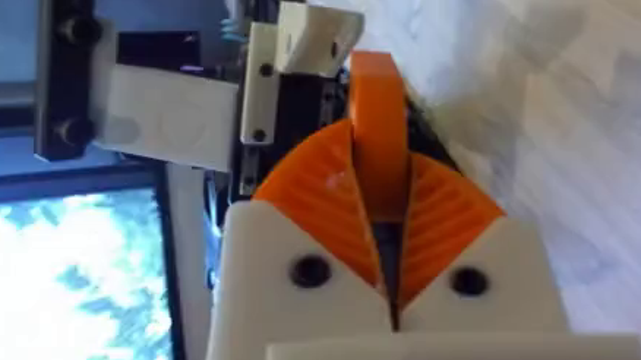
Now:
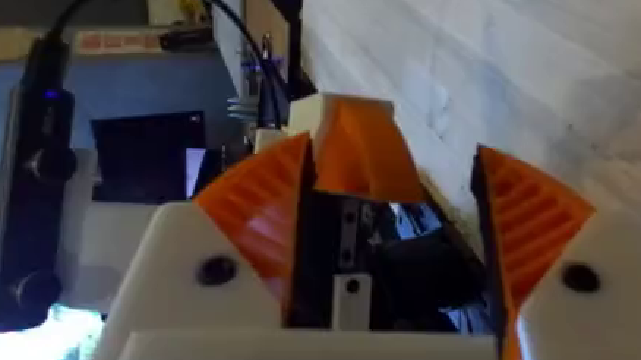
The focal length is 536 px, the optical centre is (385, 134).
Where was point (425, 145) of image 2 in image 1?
[402, 47]
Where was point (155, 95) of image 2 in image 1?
[150, 17]
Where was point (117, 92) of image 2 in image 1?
[112, 12]
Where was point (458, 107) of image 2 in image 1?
[429, 9]
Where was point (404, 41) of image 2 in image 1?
out of view
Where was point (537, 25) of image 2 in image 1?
out of view
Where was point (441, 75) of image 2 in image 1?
out of view
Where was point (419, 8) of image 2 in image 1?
out of view
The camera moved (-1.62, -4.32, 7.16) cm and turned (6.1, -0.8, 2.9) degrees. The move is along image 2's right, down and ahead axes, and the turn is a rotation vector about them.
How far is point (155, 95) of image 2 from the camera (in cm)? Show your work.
In image 1: (150, 17)
Lens distortion: small
With the camera's turn undone = (150, 17) rotated by (-6.1, 0.8, -2.9) degrees = (158, 88)
Shift in y = 88 - 95 = -7 px, too small to triangulate
Depth by eye: about 276.0 cm
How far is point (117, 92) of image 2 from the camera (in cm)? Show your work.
In image 1: (112, 12)
Lens distortion: small
With the camera's turn undone = (112, 12) rotated by (-6.1, 0.8, -2.9) degrees = (122, 85)
Shift in y = 85 - 92 = -7 px, too small to triangulate
Depth by eye: about 268.6 cm
